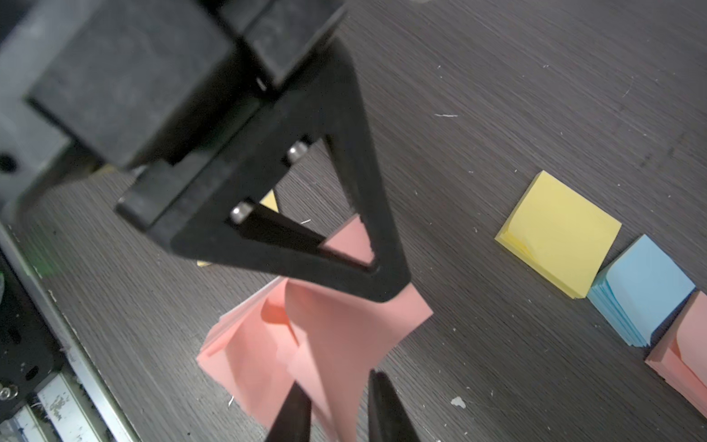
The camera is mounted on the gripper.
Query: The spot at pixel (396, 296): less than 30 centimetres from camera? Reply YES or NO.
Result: YES.
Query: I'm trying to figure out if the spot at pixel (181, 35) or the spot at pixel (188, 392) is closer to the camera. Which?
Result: spot at pixel (181, 35)
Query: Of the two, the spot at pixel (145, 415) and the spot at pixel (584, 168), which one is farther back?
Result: spot at pixel (584, 168)
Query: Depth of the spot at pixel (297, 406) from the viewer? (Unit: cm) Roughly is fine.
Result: 8
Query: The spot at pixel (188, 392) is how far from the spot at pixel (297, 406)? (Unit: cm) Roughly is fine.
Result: 22
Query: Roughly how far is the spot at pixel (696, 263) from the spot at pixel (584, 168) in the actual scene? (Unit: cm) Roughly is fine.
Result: 11
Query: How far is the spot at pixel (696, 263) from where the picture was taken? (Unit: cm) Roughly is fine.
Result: 27
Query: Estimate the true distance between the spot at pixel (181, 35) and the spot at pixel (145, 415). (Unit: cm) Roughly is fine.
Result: 29
